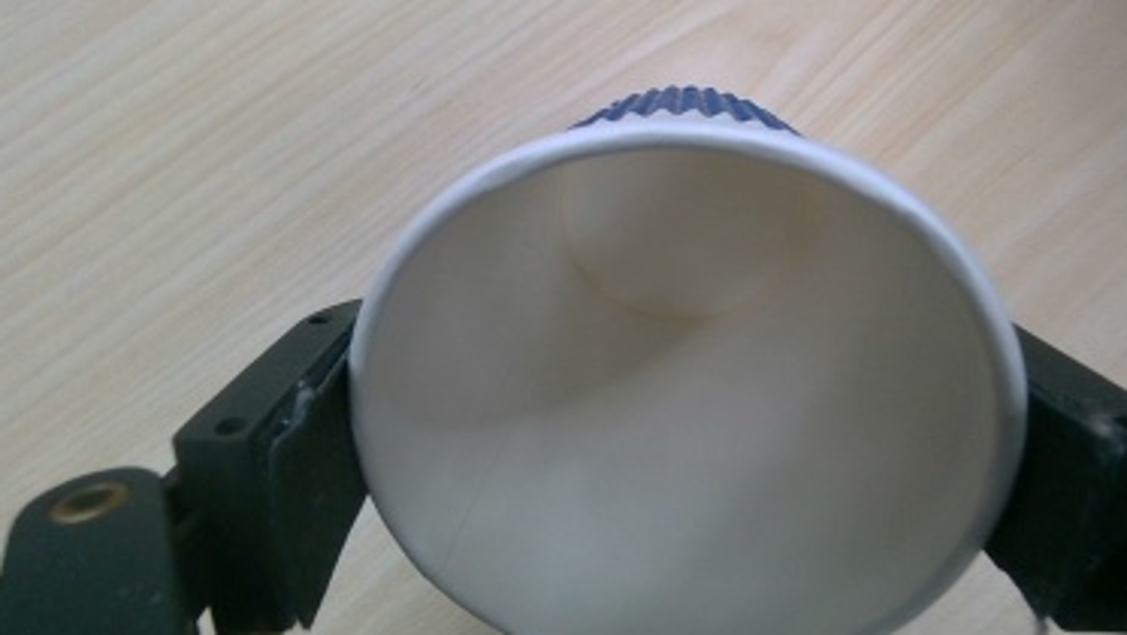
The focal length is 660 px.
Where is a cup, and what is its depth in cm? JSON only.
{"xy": [690, 376], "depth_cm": 12.1}
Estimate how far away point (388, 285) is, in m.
0.074
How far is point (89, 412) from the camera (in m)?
0.175
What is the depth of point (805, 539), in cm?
8.7
